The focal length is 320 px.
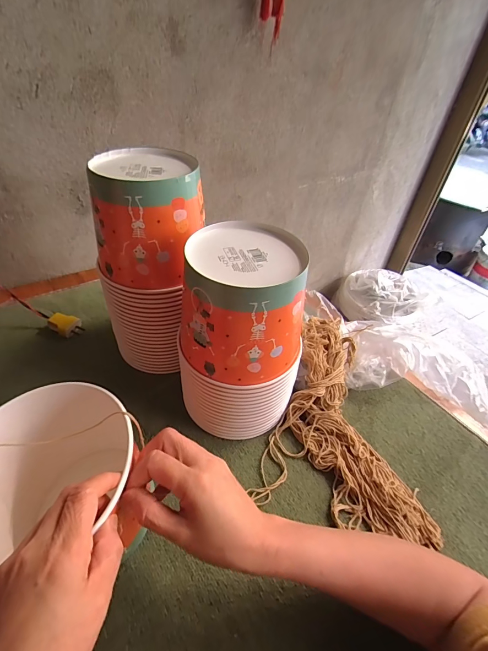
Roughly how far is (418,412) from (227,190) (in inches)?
26.39

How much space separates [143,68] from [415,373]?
0.705 meters

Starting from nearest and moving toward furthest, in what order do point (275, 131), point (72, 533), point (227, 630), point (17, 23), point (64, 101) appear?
point (72, 533)
point (227, 630)
point (17, 23)
point (64, 101)
point (275, 131)

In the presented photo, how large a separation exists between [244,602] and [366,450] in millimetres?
229

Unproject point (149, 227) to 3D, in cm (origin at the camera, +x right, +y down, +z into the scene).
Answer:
(-10.9, -11.3, 37.3)

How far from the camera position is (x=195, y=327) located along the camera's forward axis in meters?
0.352

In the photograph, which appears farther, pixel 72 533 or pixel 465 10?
pixel 465 10

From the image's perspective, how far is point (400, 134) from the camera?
3.628ft

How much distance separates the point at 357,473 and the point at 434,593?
5.79 inches

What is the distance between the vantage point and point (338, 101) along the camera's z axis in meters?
0.873

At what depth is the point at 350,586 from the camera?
0.270 m

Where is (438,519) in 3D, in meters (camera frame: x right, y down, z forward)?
(0.238, 0.238, 0.396)

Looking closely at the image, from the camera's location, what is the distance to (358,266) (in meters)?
1.435

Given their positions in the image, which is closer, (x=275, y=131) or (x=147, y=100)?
(x=147, y=100)

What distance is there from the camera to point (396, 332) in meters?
0.544

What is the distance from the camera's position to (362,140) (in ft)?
3.316

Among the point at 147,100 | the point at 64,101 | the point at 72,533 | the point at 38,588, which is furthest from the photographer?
the point at 147,100

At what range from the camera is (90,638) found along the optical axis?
19.1 cm

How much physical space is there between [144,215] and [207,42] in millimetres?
491

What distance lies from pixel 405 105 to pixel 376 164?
17.9 centimetres

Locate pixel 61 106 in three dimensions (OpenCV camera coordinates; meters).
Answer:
(-0.309, -0.371, 0.548)

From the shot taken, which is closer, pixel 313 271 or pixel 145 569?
pixel 145 569

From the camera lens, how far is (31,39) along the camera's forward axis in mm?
484
